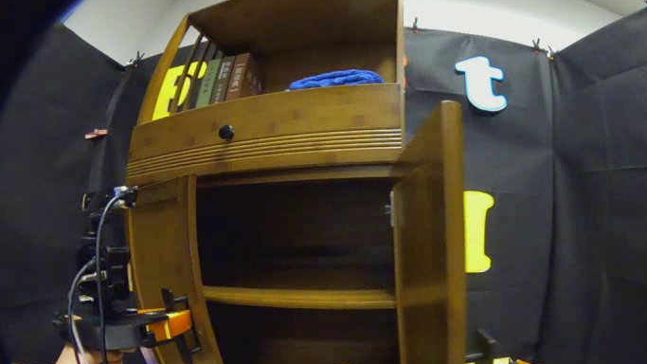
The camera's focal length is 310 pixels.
Q1. Does the gap between the lens and the point at (276, 336) exceed 200 cm?
Options: No | Yes
A1. No

Q2. As seen in the photo, which lies farther from the camera: the point at (435, 11) or the point at (516, 125)?
Options: the point at (516, 125) | the point at (435, 11)
A2. the point at (435, 11)

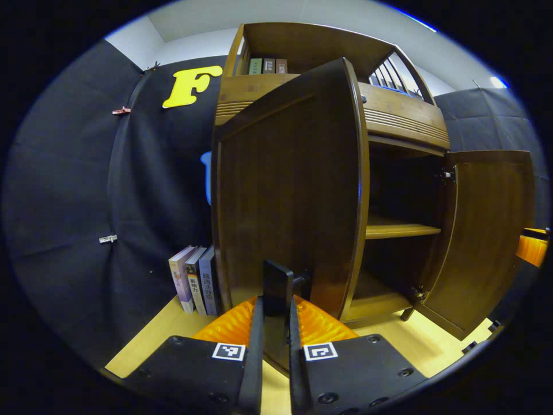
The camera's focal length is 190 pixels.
Q3. Does the gap between the lens and the point at (227, 257) exceed 27 cm?
Options: Yes | No
A3. Yes

Q4. As seen in the photo, which lies farther from the camera: the point at (279, 289) or the point at (221, 105)?
Options: the point at (279, 289) | the point at (221, 105)
A4. the point at (221, 105)

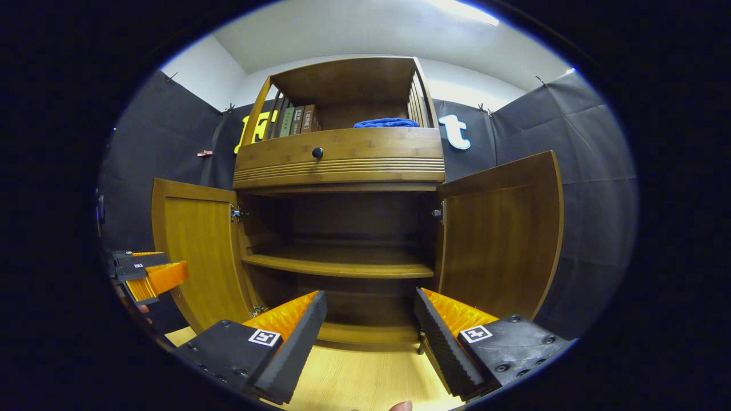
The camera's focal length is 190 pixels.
Q5. Does the gap between the lens and the point at (312, 279) exceed 50 cm?
Options: Yes | No
A5. Yes

Q6. As seen in the photo, which lies farther from the camera: the point at (480, 183) or the point at (306, 342)?
Options: the point at (306, 342) | the point at (480, 183)
A6. the point at (480, 183)

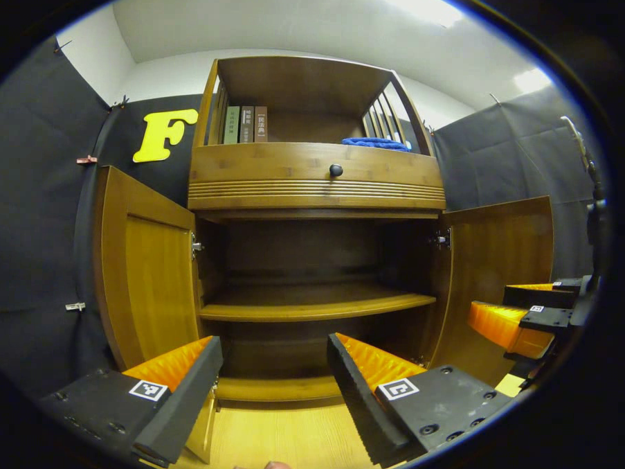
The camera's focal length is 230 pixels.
Q7. Does the gap between the lens and the point at (156, 290) exceed 43 cm?
Options: Yes | No
A7. No

Q8. As seen in the photo, which lies farther from the camera: the point at (117, 159) or the point at (373, 162)?
Options: the point at (373, 162) | the point at (117, 159)
A8. the point at (117, 159)

